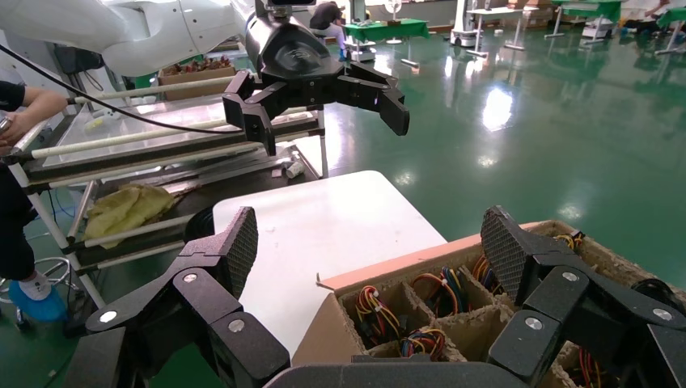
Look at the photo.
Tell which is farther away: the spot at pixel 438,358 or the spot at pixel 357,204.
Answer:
the spot at pixel 357,204
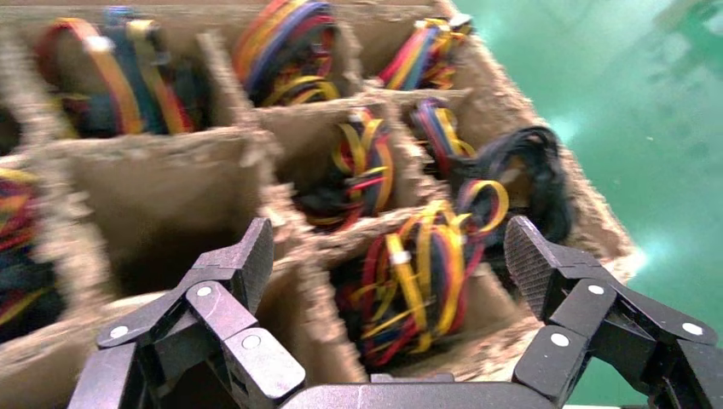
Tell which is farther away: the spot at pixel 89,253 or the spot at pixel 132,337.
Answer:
the spot at pixel 89,253
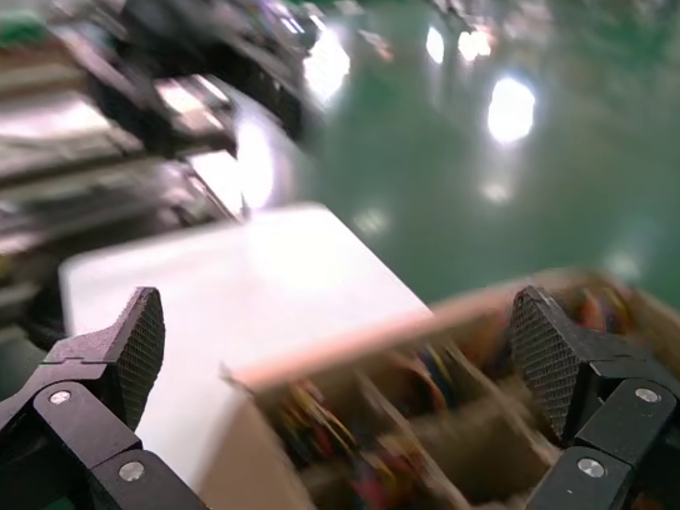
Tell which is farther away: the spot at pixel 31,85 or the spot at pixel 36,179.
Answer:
the spot at pixel 31,85
